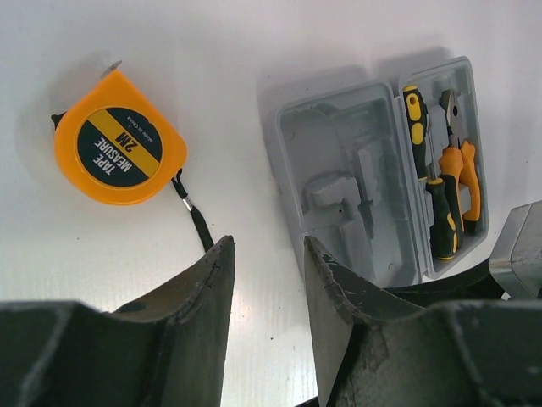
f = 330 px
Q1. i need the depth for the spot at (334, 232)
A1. 26.8 cm

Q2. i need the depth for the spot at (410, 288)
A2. 23.8 cm

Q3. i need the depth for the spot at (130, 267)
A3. 19.6 cm

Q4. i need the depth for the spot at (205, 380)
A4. 8.4 cm

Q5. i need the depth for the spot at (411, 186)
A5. 29.8 cm

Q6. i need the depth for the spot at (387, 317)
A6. 6.5 cm

